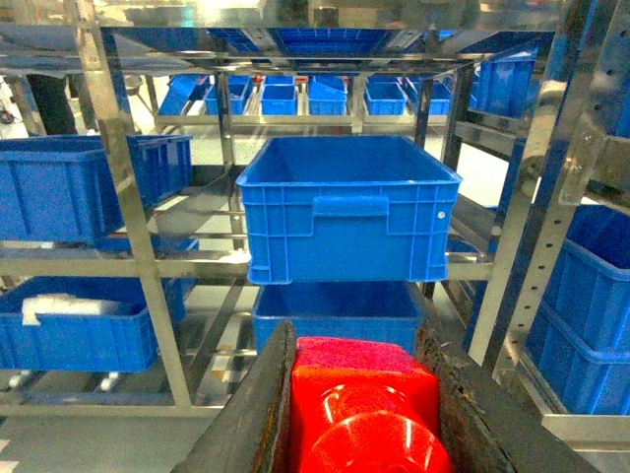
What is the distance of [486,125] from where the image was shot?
3.604ft

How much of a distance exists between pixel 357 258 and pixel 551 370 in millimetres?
635

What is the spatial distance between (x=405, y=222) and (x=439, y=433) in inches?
20.13

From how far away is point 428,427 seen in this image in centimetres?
7.8

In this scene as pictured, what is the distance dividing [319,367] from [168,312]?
0.776 metres

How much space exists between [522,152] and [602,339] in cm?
41.0

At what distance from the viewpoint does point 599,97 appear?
0.606 m

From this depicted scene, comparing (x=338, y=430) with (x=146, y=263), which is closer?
(x=338, y=430)

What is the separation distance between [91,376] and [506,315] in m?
1.055

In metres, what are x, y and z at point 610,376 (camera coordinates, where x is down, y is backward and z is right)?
(0.255, -0.770, 0.570)

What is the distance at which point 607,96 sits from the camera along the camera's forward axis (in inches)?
23.86

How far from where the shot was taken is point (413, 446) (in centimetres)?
6.5

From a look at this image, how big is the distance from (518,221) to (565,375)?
1.425ft

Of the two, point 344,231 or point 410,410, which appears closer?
point 410,410

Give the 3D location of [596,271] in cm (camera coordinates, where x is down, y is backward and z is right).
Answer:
(4.7, -73.5, 51.8)

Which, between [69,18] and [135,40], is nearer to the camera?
[69,18]

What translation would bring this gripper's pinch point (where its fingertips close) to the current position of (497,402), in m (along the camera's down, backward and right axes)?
(0.008, 0.022, 0.027)

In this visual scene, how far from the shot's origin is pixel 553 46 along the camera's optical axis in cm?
54.8

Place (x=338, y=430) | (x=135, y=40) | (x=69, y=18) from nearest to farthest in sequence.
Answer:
(x=338, y=430) < (x=69, y=18) < (x=135, y=40)

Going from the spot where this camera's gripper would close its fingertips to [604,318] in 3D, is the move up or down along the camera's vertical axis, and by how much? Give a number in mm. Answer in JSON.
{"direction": "down", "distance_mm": 111}

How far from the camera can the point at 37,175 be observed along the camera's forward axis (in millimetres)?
710

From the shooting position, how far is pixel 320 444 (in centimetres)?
6.7

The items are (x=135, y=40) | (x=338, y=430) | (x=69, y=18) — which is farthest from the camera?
(x=135, y=40)

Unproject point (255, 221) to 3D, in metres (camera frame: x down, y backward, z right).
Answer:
(-0.036, -0.576, -0.093)

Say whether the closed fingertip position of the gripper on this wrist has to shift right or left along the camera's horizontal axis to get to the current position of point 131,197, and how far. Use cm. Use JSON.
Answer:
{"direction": "left", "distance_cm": 31.9}

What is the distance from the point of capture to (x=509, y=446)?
68 mm

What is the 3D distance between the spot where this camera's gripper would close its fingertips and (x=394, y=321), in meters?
0.892
